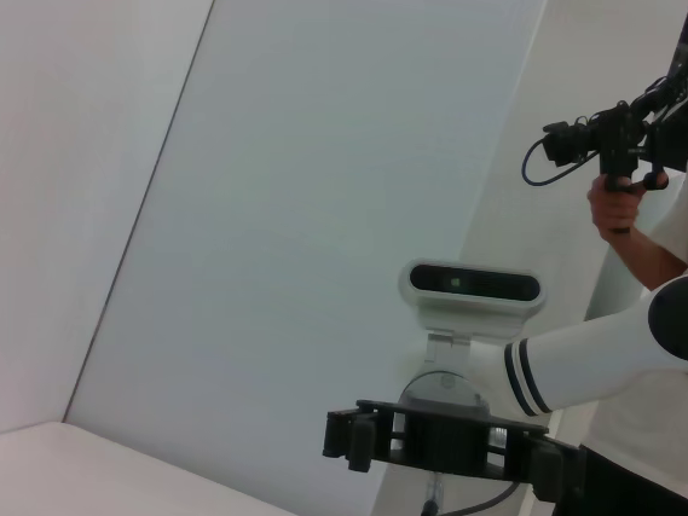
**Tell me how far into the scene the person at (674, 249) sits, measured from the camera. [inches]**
44 inches

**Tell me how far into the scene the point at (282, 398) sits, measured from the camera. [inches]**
34 inches

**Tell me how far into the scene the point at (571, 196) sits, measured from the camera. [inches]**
70 inches

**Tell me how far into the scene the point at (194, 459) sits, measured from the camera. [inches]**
34 inches

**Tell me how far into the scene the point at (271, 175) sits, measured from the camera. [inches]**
35 inches

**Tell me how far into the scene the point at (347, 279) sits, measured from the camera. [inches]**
34 inches

